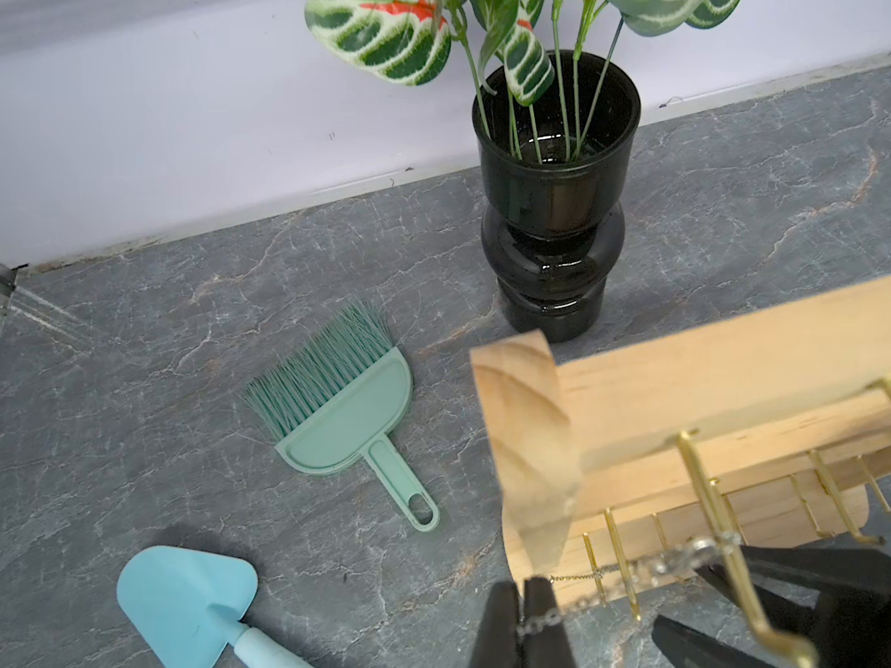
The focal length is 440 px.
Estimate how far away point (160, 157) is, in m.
0.43
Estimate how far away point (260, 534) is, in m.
0.34
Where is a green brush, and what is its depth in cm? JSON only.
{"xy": [330, 399], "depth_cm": 36.9}
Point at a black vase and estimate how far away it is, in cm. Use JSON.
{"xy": [553, 224], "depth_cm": 26.1}
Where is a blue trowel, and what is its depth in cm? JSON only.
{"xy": [185, 591], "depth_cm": 31.2}
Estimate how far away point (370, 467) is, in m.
0.35
